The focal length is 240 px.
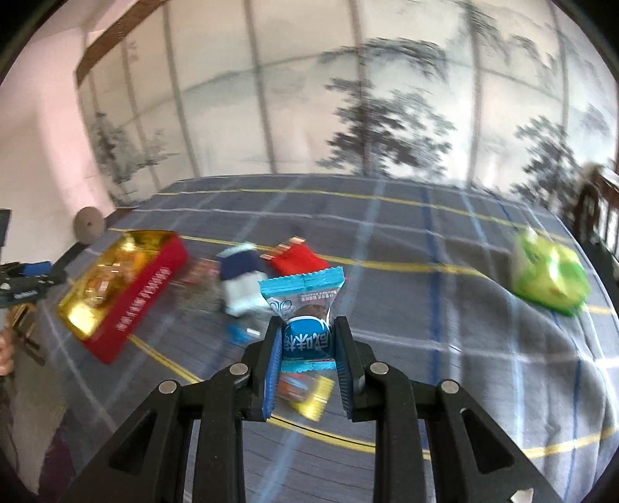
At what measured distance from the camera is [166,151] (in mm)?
1228

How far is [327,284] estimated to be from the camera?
0.116m

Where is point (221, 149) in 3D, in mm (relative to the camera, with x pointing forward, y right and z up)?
(1150, -485, 628)

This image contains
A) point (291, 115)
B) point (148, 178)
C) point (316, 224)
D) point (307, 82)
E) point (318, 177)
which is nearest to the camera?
point (316, 224)

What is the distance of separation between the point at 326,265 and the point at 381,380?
0.240m

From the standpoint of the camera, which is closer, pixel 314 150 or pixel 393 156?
pixel 393 156

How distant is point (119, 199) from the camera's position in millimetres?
1717

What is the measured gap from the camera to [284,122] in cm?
98.0

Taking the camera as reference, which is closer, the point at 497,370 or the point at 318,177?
the point at 497,370

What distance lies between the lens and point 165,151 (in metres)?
1.236

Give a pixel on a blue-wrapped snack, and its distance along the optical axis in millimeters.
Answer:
[306,310], 114 millimeters

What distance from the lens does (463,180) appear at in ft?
2.892

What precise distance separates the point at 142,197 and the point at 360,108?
5.863 feet

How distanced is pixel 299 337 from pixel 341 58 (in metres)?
1.040

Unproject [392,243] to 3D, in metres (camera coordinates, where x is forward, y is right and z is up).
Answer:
(0.341, 0.125, 0.028)

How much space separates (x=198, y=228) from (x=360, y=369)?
0.463 meters

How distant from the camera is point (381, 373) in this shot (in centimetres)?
7.4

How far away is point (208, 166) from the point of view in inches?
48.69
